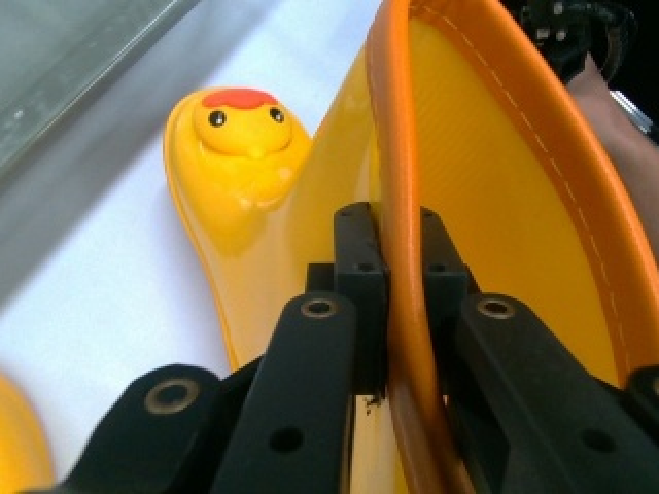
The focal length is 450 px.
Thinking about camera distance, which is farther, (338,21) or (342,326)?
(338,21)

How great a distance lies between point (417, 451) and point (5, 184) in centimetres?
27.6

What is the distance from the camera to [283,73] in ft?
1.095

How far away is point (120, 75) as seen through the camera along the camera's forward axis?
291 mm

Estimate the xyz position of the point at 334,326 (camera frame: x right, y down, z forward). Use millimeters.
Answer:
(1, 13, 73)

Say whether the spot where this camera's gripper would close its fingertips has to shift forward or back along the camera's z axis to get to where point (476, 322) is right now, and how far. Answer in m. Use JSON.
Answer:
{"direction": "back", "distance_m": 0.034}

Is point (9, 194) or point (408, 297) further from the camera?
point (9, 194)

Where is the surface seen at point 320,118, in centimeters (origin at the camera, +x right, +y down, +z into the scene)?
(-0.7, -9.7, 33.9)

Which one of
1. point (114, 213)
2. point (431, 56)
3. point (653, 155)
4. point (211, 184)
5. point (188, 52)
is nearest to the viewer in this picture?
point (431, 56)

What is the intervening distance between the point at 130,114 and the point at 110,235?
0.080 meters

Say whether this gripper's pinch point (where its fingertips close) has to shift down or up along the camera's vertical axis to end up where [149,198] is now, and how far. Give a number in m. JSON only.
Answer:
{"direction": "up", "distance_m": 0.026}

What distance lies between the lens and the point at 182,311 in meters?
0.278

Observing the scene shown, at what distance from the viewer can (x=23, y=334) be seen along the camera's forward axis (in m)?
0.249

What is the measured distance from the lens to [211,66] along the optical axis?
31.5 cm

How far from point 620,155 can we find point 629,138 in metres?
0.014

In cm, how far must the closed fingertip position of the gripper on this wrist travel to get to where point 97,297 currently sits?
21.6

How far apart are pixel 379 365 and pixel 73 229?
24.1 centimetres

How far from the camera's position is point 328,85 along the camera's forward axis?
1.138ft

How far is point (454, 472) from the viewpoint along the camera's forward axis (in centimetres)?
7.6

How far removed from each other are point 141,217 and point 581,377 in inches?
10.62

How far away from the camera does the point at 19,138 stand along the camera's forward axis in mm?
259

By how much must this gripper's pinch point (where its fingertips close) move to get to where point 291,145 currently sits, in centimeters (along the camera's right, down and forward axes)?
(-3.2, -5.3, 14.9)

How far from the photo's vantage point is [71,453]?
9.69 inches

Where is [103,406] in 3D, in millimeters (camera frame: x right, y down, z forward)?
(-125, 89, 255)

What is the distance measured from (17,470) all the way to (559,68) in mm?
397

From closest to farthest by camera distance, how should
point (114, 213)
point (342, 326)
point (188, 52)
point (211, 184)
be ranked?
point (342, 326) → point (211, 184) → point (114, 213) → point (188, 52)

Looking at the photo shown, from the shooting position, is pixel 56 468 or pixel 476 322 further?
pixel 56 468
